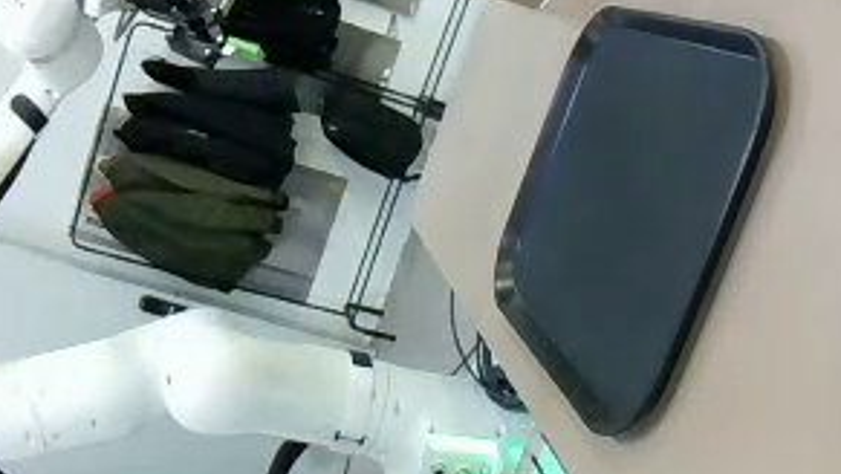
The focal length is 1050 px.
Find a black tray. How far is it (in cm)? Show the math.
Location: (660, 117)
Edges: (559, 387), (698, 22)
Span in pixels = √((698 - 559)² + (387 - 22)²) = 391 px
Actual span ≈ 26.4 cm
Depth = focal length · actual span / span in pixels = 1050 · 26.4 / 391 = 70.9 cm
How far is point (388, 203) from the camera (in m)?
4.58
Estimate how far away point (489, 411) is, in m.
1.16
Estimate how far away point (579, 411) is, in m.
0.67
